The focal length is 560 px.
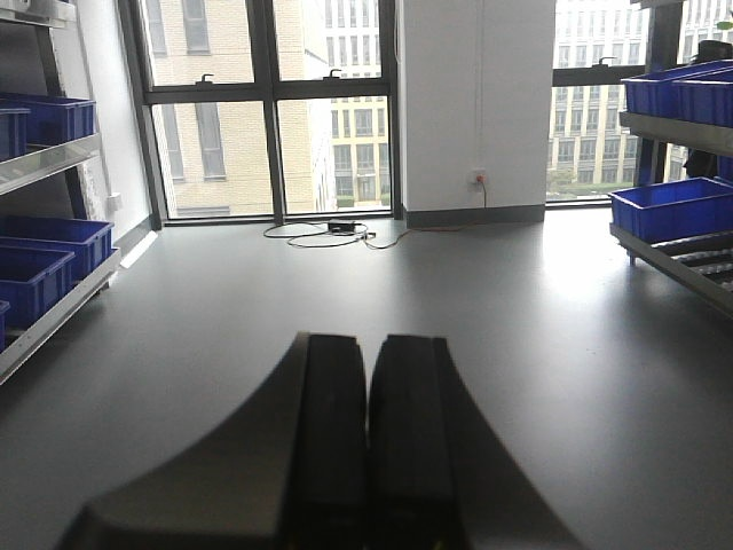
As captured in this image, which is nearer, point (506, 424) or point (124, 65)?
point (506, 424)

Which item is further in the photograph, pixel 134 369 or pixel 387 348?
pixel 134 369

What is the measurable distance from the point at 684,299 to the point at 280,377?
255.6 cm

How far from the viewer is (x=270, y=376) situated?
104 millimetres

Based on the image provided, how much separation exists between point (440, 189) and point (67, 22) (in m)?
2.068

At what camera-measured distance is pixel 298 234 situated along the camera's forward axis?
340.7 cm

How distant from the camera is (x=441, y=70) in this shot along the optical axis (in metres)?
3.205

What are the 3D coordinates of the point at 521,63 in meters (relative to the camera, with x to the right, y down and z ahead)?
(0.911, -1.049, 3.216)

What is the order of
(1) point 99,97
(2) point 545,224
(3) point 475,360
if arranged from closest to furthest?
(3) point 475,360 < (1) point 99,97 < (2) point 545,224

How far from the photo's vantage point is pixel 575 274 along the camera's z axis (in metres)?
2.596

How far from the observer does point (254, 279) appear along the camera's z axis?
2.747 metres

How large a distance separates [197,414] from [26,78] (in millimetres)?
1709

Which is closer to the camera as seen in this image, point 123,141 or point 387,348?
point 387,348

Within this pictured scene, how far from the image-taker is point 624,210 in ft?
8.201

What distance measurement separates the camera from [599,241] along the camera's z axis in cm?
303.6

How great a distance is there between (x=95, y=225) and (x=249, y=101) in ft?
4.842

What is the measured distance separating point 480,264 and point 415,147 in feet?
2.920

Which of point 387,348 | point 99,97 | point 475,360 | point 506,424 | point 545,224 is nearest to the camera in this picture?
point 387,348

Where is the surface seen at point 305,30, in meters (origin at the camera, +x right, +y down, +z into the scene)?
(-0.330, -1.326, 3.436)

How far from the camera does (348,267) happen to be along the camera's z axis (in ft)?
9.270

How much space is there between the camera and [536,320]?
7.119 feet

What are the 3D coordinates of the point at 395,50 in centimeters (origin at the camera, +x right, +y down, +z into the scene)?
(21.3, -118.3, 338.3)

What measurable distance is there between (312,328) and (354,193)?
1.665 meters
